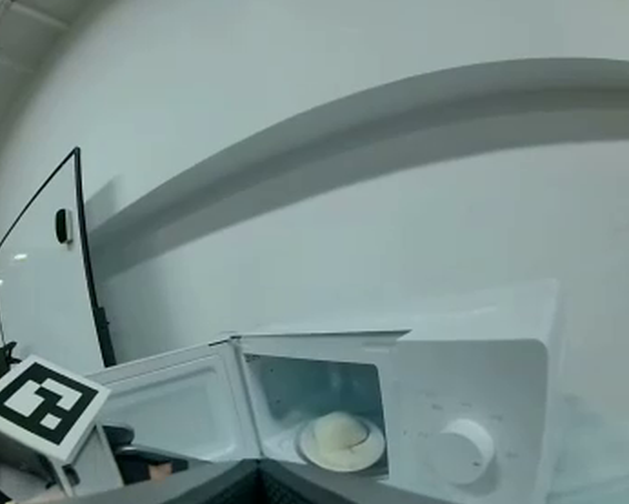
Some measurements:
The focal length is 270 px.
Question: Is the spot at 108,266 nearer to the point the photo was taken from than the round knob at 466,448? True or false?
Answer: false

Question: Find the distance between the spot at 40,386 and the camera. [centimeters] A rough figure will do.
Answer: 10

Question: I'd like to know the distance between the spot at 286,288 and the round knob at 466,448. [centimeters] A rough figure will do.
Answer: 71

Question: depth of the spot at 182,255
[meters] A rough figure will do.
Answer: 0.93

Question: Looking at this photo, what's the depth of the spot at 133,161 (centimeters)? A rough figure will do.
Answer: 83

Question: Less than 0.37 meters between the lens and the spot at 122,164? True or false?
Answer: false

